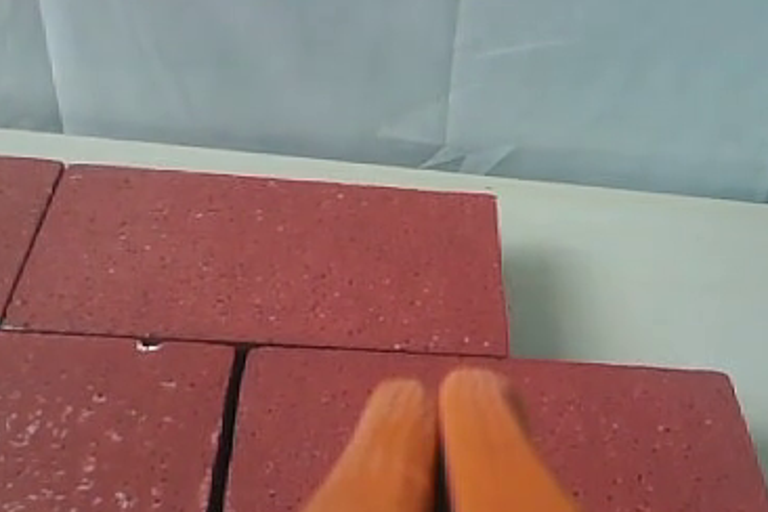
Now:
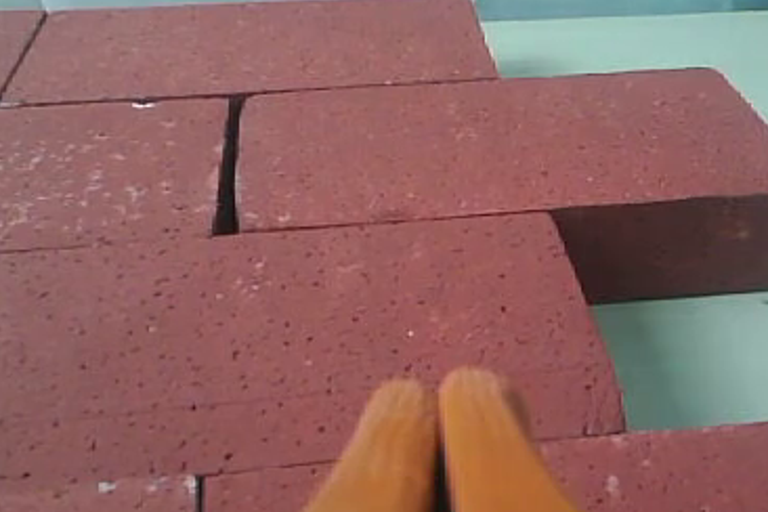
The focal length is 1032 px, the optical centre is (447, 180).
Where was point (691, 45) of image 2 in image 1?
[714, 254]
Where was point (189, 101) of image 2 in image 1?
[193, 349]
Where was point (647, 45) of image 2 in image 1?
[669, 246]
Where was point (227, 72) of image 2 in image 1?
[236, 303]
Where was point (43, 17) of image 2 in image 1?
[58, 175]
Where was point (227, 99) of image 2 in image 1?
[231, 350]
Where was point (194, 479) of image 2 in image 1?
out of view
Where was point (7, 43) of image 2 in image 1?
[18, 217]
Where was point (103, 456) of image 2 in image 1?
out of view
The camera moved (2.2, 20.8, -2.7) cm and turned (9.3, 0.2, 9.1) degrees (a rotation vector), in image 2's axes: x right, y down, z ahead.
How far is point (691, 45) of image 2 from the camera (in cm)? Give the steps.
In image 1: (714, 254)
Lens distortion: small
Without the rotation = (714, 254) rotated by (-9.3, -0.2, -9.1) degrees = (738, 381)
Shift in y = 381 − 45 = 336 px
Pixels from centre = 381 − 180 = 201 px
Depth = (focal length × move down − pixels from centre × move ahead) / shift = (1032 × 20.8 − 201 × (-2.7)) / 336 = (21465.6 − (-542.7)) / 336 = 22008.3 / 336 = 65.5 cm
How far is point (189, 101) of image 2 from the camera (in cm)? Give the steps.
In image 1: (193, 349)
Lens distortion: small
Without the rotation = (193, 349) rotated by (-9.3, -0.2, -9.1) degrees = (223, 568)
Shift in y = 568 − 101 = 467 px
Pixels from centre = 568 − 180 = 388 px
Depth = (focal length × move down − pixels from centre × move ahead) / shift = (1032 × 20.8 − 388 × (-2.7)) / 467 = (21465.6 − (-1047.6)) / 467 = 22513.2 / 467 = 48.2 cm
